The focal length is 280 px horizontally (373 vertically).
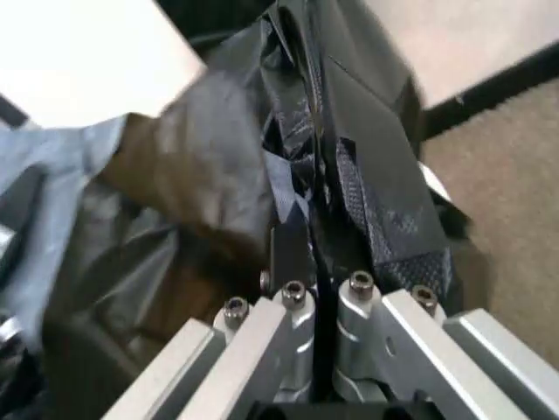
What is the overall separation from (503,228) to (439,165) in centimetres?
13.4

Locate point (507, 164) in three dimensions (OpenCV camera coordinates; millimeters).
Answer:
(370, -54, 448)

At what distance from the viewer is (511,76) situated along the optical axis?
1.541 ft

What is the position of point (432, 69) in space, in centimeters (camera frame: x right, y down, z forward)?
(26.7, -17.9, 48.0)

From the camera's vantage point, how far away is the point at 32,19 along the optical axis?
501mm

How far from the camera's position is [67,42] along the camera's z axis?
0.521m

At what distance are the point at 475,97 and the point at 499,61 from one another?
0.051m

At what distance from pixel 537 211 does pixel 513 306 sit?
0.371 feet

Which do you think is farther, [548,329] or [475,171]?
[475,171]

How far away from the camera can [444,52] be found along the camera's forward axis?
460 mm

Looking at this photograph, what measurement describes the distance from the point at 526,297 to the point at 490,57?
0.934 ft

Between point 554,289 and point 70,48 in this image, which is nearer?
point 554,289

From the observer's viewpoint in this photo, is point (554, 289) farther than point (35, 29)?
No

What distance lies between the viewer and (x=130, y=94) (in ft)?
1.898

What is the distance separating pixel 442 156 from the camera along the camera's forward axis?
1.709 feet

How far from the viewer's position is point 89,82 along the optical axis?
0.572 metres

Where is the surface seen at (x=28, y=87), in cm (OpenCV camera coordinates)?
(-51.6, -19.2, 59.2)

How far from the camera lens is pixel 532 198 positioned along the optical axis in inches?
16.12

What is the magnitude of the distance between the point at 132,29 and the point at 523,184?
660 millimetres

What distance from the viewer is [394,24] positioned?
44.4 centimetres

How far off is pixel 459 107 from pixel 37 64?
80.3 centimetres
